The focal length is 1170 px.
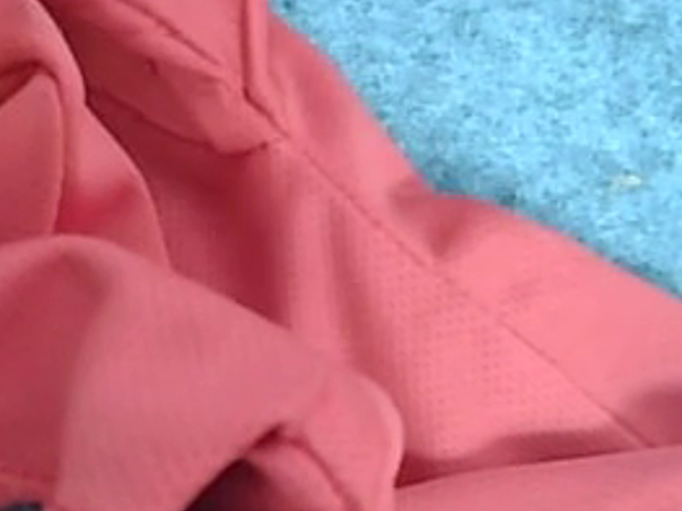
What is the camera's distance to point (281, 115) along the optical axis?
161 millimetres

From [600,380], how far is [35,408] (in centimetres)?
7.6

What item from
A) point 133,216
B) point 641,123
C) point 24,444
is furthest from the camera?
point 641,123

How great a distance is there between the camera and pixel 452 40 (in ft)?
0.625

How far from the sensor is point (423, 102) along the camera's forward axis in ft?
0.616

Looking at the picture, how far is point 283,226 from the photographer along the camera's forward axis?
159 millimetres

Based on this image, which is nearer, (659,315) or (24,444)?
(24,444)

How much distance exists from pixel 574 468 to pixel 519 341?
0.018m

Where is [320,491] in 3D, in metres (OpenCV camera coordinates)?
(-0.002, 0.025, 0.123)

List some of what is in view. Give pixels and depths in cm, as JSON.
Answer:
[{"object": "red shirt", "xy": [499, 377], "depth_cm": 15.8}]

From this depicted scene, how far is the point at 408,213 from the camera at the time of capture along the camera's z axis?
0.532 ft

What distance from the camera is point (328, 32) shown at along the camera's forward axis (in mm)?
190

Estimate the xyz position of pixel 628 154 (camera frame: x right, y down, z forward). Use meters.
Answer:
(0.044, -0.015, 0.188)

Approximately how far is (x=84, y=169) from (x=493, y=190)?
0.216ft

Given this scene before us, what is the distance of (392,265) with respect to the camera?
0.517ft

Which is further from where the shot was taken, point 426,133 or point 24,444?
point 426,133

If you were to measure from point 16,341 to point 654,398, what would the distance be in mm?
85

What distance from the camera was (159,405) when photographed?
119mm
